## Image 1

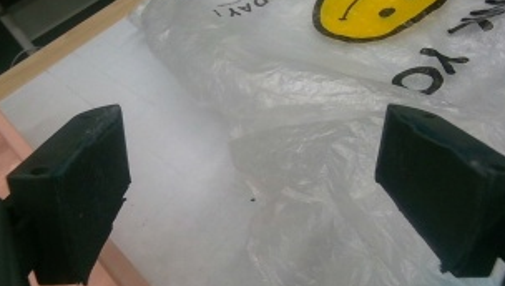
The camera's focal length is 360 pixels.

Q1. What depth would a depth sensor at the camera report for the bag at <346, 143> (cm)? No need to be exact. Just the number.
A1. 21

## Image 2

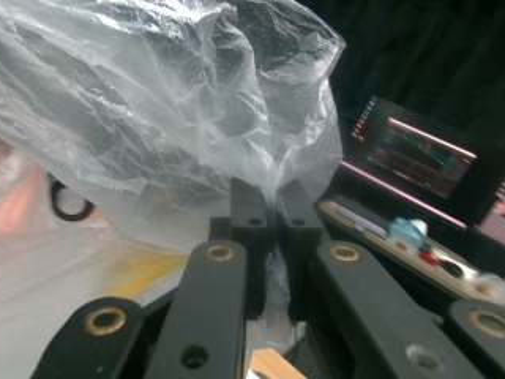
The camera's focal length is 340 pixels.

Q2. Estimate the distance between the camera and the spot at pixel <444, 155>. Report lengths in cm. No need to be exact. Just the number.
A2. 149

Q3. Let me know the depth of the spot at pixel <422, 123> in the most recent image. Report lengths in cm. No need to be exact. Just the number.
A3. 153

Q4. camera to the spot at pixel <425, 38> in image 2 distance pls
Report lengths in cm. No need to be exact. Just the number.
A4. 193

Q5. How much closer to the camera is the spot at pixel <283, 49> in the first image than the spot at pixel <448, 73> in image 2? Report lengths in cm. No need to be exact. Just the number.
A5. 160

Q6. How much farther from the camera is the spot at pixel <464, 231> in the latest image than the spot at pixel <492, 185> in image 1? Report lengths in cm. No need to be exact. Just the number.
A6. 138

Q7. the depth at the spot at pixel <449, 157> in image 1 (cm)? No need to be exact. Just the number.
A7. 8

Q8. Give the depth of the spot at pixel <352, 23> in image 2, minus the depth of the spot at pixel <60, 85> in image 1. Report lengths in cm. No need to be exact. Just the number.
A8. 178

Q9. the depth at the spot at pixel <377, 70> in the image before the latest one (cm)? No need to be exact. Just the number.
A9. 24

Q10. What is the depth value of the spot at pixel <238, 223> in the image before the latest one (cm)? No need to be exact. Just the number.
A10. 19

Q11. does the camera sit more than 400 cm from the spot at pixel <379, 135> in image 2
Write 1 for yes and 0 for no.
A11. 0

